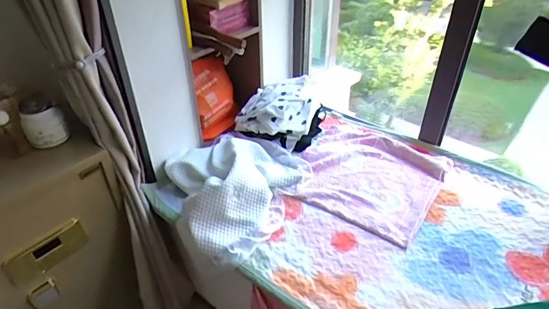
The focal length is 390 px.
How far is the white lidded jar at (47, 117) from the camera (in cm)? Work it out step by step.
Endpoints: (32, 94), (52, 147)
True span ≈ 16.2 cm
Apparent span = √((52 - 32)² + (147 - 94)²) = 57 px
Distance = focal length · true span / apparent span = 390 · 16.2 / 57 = 110.8 cm
